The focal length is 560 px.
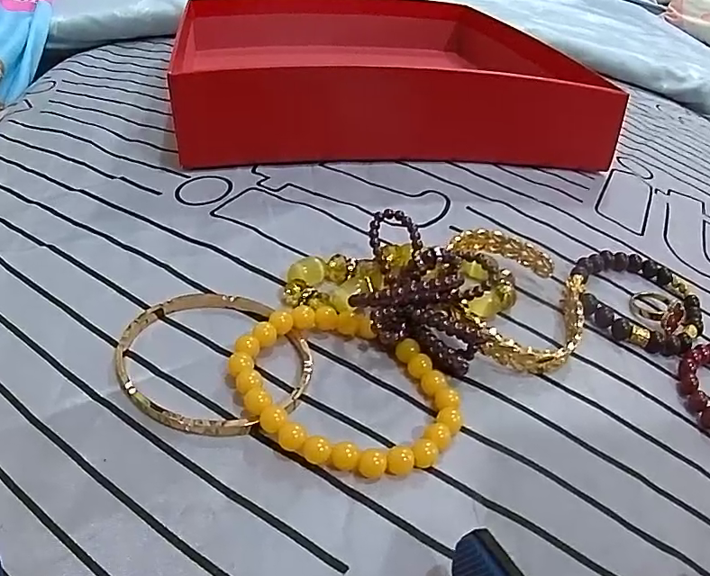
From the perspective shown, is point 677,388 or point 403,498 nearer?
point 403,498

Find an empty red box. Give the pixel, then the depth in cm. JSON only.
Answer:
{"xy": [389, 94], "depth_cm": 25.4}

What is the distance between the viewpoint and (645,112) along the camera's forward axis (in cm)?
43.9

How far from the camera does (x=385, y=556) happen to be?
0.121 m

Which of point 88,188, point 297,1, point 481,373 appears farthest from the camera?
point 297,1

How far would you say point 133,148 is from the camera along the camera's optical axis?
10.88 inches

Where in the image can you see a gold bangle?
[132, 378]

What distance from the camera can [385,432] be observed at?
0.151 metres

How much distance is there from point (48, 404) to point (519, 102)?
0.249 meters

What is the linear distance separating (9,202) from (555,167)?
0.286m

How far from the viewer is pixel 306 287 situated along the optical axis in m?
0.188

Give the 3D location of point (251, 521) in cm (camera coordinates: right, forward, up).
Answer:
(-2.4, 12.4, -5.7)

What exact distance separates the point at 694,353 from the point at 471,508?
120 millimetres

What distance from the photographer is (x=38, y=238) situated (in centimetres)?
20.7

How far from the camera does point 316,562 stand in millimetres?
118

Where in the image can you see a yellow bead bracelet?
[349, 459]

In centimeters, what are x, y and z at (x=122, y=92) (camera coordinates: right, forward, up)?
(-15.2, 34.6, 14.2)

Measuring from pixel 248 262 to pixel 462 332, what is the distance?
0.083 meters

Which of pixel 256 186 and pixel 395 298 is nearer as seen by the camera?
pixel 395 298

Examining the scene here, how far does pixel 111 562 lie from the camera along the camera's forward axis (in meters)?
0.109
